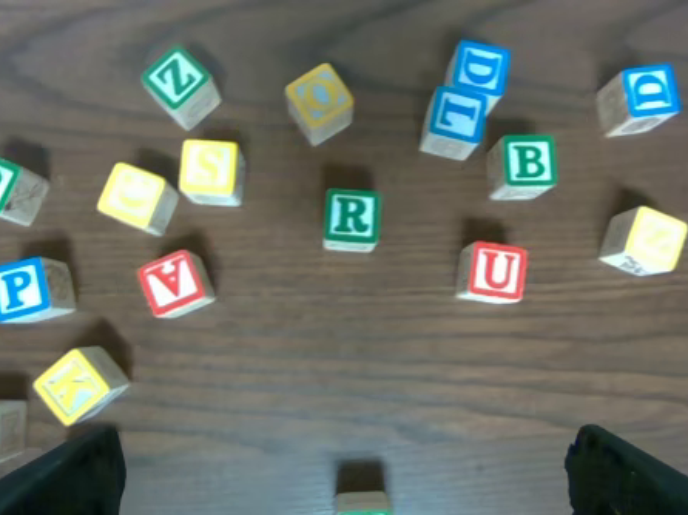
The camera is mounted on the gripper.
- Of the two ends of the x-interval covering the green-topped cube at (525, 153) and the yellow-edged cube at (318, 97), which, left or right, is set by the yellow-edged cube at (318, 97)?
- left
- Sweeping the yellow-edged cube at (318, 97) closer to the green-topped cube at (525, 153): fingers go on which side of the yellow-edged cube at (318, 97), right or left, in the camera view?
- left
- If the image is read out row by row starting from the top, is the yellow-edged cube at (318, 97) reached after the yellow-topped cube at (138, 201)?
- no
